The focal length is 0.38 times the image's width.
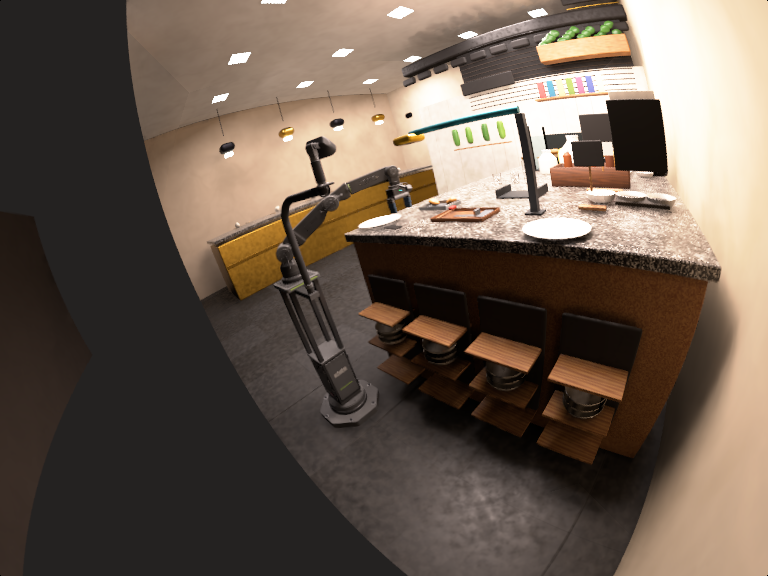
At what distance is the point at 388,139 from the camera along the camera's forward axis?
24.963 feet

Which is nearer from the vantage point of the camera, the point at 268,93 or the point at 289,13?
the point at 289,13

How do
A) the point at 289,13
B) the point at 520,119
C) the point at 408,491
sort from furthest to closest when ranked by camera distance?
the point at 289,13 > the point at 408,491 > the point at 520,119

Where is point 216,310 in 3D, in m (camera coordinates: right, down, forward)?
(-2.754, 0.370, 4.193)

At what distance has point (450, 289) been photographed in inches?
50.61

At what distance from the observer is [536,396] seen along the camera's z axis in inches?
42.99

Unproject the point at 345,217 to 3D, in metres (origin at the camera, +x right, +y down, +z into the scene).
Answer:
(-0.729, -1.335, 5.328)

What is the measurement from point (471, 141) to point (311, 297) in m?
3.55

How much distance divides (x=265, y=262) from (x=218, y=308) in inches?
44.41

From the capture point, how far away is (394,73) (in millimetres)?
5470

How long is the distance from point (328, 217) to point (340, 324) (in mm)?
2901

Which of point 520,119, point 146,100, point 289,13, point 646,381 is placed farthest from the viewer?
point 146,100

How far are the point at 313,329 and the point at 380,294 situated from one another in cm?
140.7

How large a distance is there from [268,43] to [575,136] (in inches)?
148.86

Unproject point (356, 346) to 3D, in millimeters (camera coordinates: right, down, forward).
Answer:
(-228, 486, 2357)

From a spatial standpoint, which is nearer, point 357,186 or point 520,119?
point 520,119

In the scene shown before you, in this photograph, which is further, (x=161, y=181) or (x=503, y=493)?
(x=161, y=181)

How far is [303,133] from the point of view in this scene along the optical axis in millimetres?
5952

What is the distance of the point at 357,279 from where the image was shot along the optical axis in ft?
12.29

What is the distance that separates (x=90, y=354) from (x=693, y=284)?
845.4cm

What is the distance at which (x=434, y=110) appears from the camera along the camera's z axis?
4.49 m

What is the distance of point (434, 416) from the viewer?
150.5 centimetres

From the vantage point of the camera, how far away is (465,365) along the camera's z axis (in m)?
1.31
